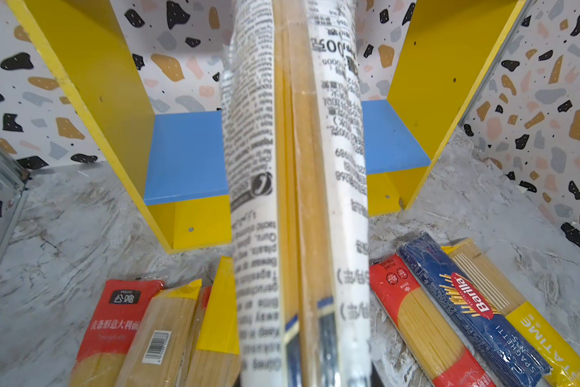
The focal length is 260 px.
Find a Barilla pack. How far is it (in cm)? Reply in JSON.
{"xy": [513, 358], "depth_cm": 39.8}
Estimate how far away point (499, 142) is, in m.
0.784
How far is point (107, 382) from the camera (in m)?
0.344
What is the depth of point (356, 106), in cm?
10.1
